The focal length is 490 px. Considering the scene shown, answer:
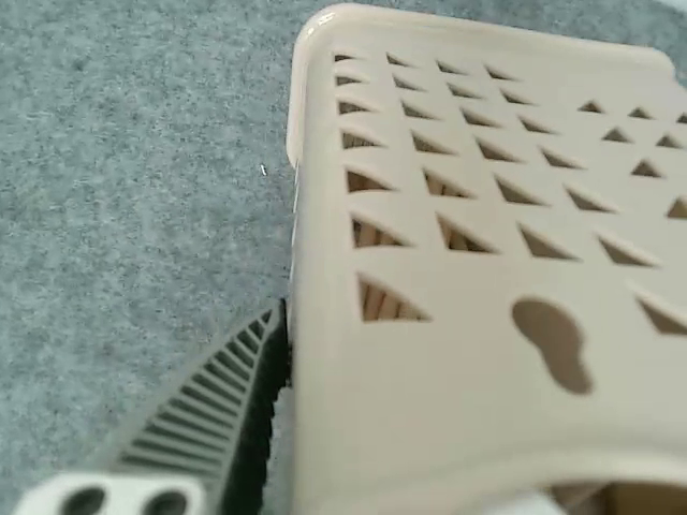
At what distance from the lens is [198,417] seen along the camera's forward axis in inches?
3.49

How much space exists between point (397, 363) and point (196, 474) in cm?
3.6

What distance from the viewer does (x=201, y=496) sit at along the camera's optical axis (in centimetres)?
7.2

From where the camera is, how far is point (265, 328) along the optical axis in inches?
4.68

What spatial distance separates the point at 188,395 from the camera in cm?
9.4

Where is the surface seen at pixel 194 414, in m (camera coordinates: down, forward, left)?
(0.029, 0.089, 0.025)

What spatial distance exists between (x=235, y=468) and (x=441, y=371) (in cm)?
3.7

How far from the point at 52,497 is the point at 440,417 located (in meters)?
0.056

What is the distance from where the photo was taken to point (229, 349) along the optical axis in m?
0.109

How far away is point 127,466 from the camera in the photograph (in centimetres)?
7.9

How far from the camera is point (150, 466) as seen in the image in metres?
0.079

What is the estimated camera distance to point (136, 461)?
0.261ft

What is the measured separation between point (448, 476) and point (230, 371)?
0.168 ft

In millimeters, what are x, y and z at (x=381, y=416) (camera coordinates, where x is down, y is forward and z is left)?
(24, 73, -7)

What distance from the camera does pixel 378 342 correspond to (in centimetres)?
8.1

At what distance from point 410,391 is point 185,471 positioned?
3.8cm

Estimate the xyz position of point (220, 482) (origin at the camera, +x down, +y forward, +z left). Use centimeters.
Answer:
(3.5, 7.5, 1.7)

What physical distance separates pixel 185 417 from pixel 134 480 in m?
0.015
